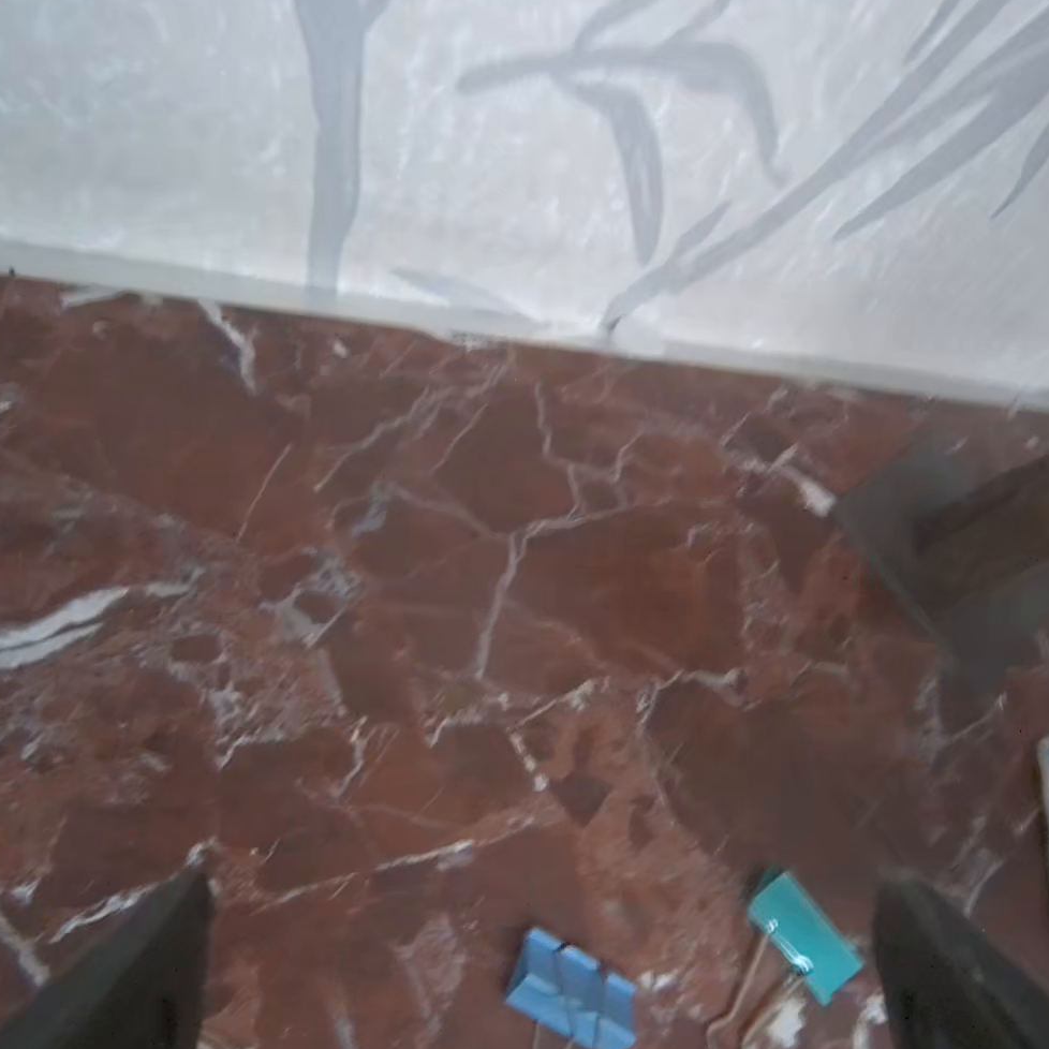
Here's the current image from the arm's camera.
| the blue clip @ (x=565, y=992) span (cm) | 5 |
